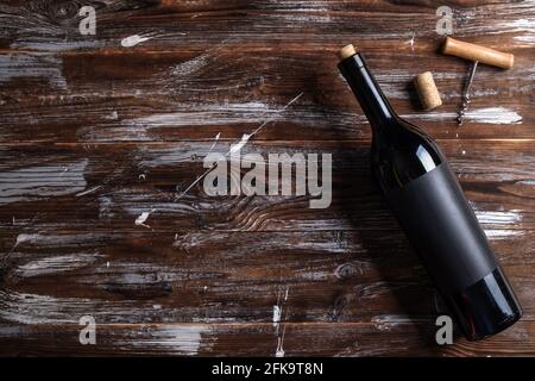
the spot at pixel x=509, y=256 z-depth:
102.8 cm
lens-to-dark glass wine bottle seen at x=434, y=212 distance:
94.2 cm
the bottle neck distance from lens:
95.6 cm
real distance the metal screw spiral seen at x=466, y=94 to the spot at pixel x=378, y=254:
19.4 cm
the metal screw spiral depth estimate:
103.0 cm
